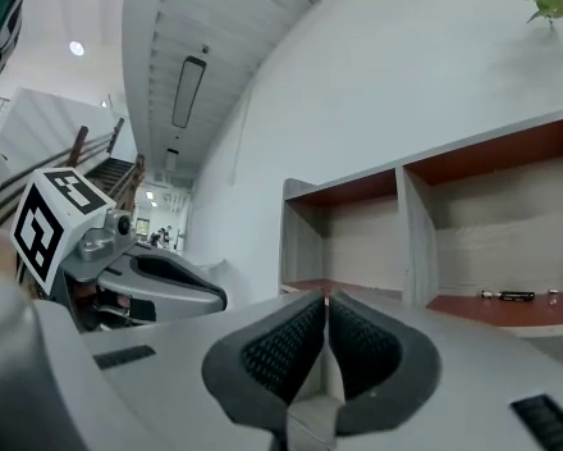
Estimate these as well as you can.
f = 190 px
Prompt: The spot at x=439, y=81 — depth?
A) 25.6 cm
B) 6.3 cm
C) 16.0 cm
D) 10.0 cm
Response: A)

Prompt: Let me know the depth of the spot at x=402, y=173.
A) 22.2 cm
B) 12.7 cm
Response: A)

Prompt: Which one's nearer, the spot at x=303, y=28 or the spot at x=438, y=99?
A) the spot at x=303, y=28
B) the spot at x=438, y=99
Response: B)

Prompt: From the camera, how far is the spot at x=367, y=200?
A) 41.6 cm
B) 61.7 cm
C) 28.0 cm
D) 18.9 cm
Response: A)

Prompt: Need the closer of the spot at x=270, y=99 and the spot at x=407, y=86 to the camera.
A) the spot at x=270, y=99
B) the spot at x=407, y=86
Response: B)

